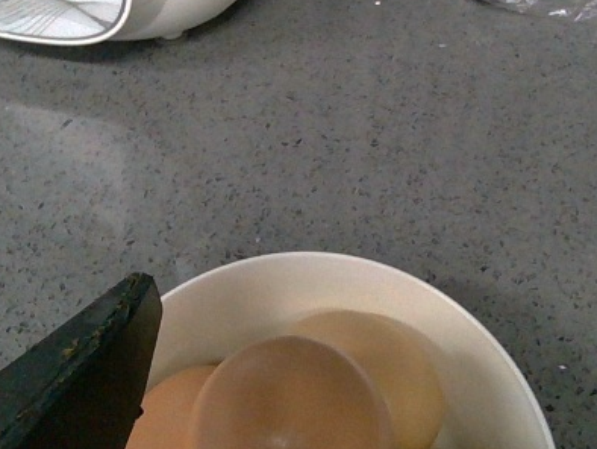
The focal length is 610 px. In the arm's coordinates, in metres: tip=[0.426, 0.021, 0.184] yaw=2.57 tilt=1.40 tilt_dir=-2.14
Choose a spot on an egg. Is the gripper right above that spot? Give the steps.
Egg: at (290, 437)
Spot straight below the gripper: (386, 382)
Gap right in the image ≈ -0.018 m
Gap up in the image ≈ -0.013 m
Image right, in the arm's axes = (cos(yaw), sin(yaw)) = (cos(2.57), sin(2.57)) = (-0.841, 0.541)
Image up, in the arm's axes = (-sin(yaw), cos(yaw)) = (-0.541, -0.841)
Move = gap right * image right + gap up * image up = -0.018 * (-0.841, 0.541) + (-0.013) * (-0.541, -0.841) = (0.022, 0.001) m
Target = tip + move = (0.426, 0.021) + (0.022, 0.001) = (0.448, 0.022) m
Distance to move = sqrt(0.022^2 + 0.001^2) = 0.022 m
Lined up (within 0.02 m)? 0.022 >= 0.02, so no
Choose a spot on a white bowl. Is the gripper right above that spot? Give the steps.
White bowl: at (494, 437)
Spot straight below the gripper: (386, 382)
Gap right in the image ≈ 0.030 m
Gap up in the image ≈ 0.009 m (as if seen from straight overhead; perspective puts the point's pixel below the landing spot)
Image right, in the arm's axes = (cos(yaw), sin(yaw)) = (cos(2.57), sin(2.57)) = (-0.841, 0.541)
Image up, in the arm's axes = (-sin(yaw), cos(yaw)) = (-0.541, -0.841)
Move = gap right * image right + gap up * image up = 0.030 * (-0.841, 0.541) + 0.009 * (-0.541, -0.841) = (-0.030, 0.009) m
Target = tip + move = (0.426, 0.021) + (-0.030, 0.009) = (0.396, 0.030) m
Distance to move = sqrt((-0.030)^2 + 0.009^2) = 0.031 m
Lined up (within 0.02 m)? 0.031 >= 0.02, so no
